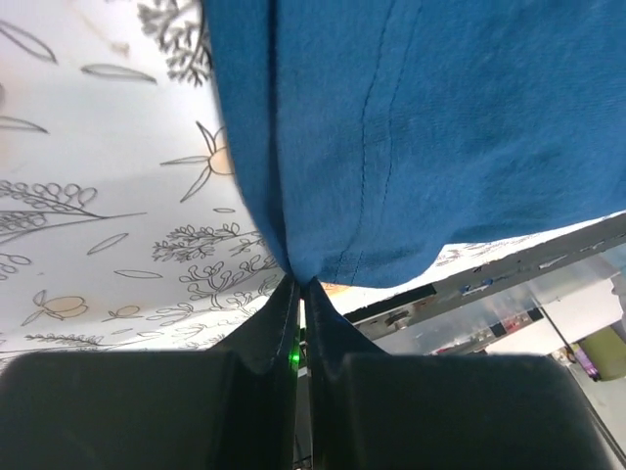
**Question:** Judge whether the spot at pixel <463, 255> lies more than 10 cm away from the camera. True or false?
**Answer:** true

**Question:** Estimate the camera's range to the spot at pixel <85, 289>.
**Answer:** around 10.3 cm

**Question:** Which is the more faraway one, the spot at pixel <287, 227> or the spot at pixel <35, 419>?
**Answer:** the spot at pixel <287, 227>

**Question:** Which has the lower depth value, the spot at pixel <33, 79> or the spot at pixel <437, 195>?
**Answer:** the spot at pixel <33, 79>

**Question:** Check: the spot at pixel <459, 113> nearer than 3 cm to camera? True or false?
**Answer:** false

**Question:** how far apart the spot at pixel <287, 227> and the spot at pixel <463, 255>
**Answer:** around 14.7 cm

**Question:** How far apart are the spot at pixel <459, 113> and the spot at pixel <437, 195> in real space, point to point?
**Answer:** around 3.1 cm

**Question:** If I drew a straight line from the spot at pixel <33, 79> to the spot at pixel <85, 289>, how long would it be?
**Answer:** around 6.5 cm

